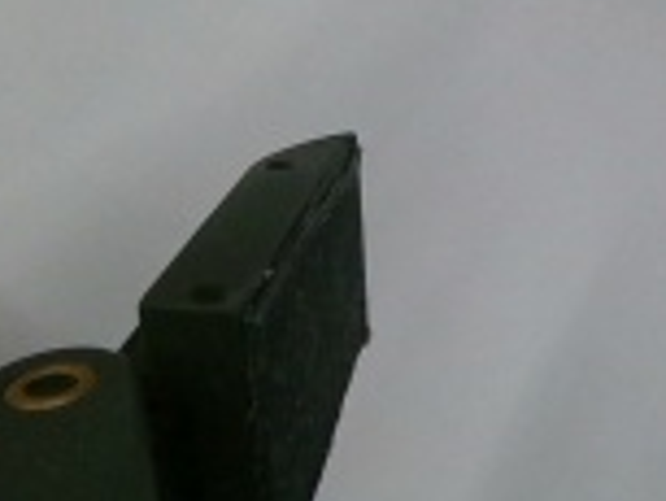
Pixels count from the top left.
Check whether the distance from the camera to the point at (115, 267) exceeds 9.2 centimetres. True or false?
True.

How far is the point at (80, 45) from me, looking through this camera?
Approximately 23.7 centimetres.

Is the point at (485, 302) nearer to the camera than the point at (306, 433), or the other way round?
The point at (306, 433).

